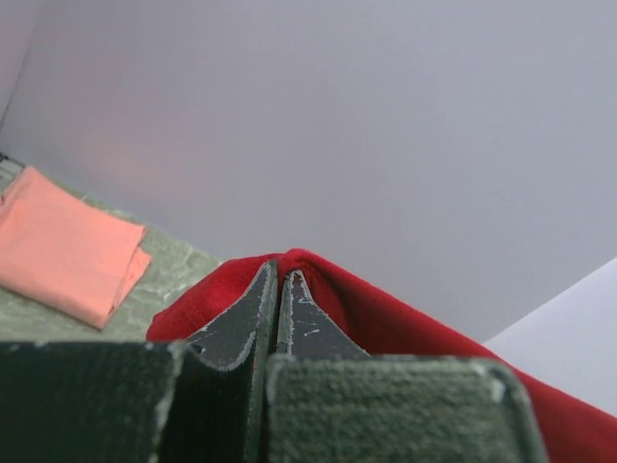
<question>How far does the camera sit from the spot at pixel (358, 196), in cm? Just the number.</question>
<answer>82.7</answer>
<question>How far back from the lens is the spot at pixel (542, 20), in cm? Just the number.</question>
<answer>63.0</answer>
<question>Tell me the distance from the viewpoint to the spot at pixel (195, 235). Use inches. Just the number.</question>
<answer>34.4</answer>
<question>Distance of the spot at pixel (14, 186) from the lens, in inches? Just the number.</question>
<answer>26.1</answer>
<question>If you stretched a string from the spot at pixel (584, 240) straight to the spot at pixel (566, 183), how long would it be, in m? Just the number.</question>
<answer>0.175</answer>
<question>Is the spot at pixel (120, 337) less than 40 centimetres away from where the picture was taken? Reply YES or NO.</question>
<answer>NO</answer>
